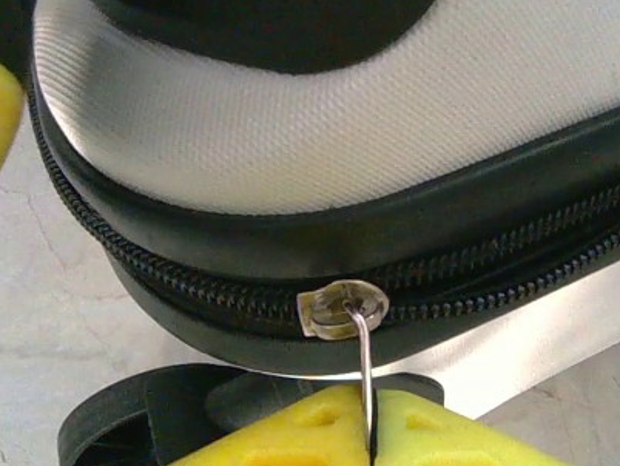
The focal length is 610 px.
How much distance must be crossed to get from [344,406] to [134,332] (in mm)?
184

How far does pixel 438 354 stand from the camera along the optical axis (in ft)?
0.43

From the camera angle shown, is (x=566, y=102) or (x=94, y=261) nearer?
(x=566, y=102)

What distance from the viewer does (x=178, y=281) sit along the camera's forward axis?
0.10m

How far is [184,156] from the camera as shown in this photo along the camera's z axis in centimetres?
8.3

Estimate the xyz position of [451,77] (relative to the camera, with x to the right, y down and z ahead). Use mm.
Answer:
(19, -20, 77)

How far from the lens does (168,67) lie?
79mm

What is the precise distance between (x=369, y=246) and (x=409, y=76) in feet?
0.09

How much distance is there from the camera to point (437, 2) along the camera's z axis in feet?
0.23

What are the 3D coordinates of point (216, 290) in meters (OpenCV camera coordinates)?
(-0.014, 0.009, 0.095)

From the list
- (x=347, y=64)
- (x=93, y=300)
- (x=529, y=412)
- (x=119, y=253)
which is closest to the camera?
(x=347, y=64)

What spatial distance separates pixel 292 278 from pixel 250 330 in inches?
0.57

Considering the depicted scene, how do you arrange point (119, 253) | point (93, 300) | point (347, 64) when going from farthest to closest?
1. point (93, 300)
2. point (119, 253)
3. point (347, 64)

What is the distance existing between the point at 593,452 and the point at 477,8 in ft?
0.55

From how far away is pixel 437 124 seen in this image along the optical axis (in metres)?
0.08

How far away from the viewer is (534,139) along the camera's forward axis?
89mm

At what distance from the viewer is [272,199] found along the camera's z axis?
8.5cm

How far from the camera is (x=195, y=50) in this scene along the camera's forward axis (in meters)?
0.08

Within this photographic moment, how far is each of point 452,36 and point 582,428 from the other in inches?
6.54

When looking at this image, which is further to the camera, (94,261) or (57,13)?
(94,261)

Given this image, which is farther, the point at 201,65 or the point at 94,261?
the point at 94,261

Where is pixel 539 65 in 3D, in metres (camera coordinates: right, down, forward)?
(0.032, -0.023, 0.080)

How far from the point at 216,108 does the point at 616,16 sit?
5.6 cm
